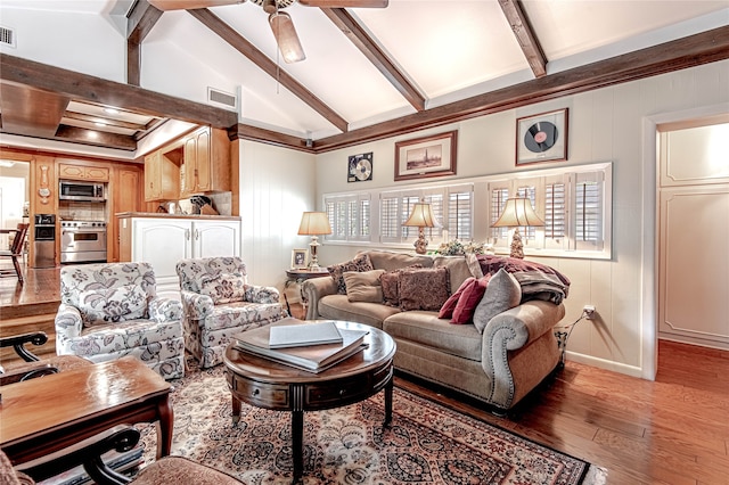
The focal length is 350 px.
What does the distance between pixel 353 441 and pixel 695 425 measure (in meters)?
2.10

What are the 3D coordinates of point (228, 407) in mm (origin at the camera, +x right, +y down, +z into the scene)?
(-898, 1086, 2324)

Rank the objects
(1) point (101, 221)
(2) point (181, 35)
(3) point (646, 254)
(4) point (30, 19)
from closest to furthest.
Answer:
(3) point (646, 254), (4) point (30, 19), (2) point (181, 35), (1) point (101, 221)

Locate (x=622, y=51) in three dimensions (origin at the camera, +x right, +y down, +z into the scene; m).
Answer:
(2.13, -1.57, 2.91)

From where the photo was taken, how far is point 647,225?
2.83 metres

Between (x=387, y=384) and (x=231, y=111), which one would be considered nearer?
(x=387, y=384)

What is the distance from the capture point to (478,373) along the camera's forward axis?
7.61ft

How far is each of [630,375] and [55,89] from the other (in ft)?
19.5

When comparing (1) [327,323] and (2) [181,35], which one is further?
(2) [181,35]

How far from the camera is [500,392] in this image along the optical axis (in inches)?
87.2

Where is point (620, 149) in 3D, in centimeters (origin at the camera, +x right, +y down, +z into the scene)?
(216, -78, 298)

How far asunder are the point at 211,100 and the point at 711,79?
16.6 ft

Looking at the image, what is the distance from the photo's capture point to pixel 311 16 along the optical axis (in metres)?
3.51

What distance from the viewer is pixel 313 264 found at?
16.3ft

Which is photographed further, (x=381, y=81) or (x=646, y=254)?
(x=381, y=81)

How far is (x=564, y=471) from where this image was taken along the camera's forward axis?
1.72 meters

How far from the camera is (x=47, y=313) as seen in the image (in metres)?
3.44

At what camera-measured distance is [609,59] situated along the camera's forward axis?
9.71 feet

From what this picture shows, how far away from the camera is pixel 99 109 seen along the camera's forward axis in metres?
5.39

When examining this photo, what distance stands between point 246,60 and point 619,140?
4165mm

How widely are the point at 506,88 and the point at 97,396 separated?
12.8 ft

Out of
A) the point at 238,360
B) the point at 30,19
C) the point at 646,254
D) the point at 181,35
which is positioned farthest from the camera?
the point at 181,35

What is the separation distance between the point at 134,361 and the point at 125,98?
3.57 meters
